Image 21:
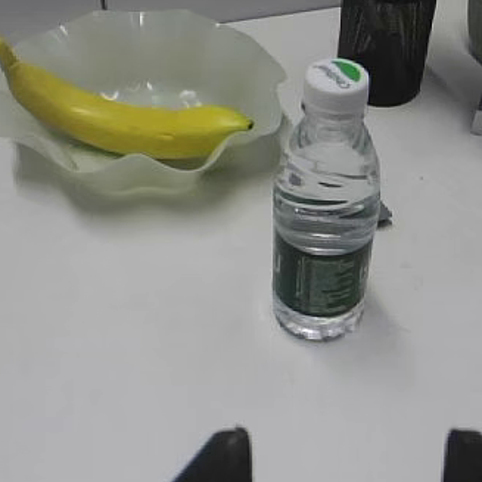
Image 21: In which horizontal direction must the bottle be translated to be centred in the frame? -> left
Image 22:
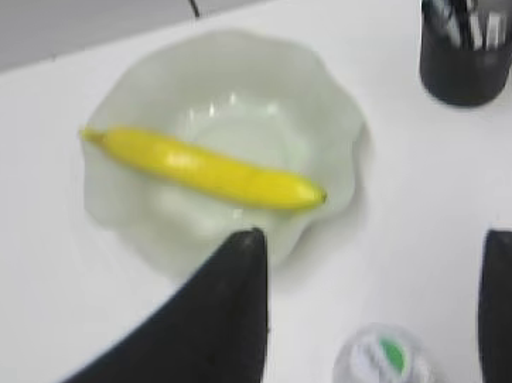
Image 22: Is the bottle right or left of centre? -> right
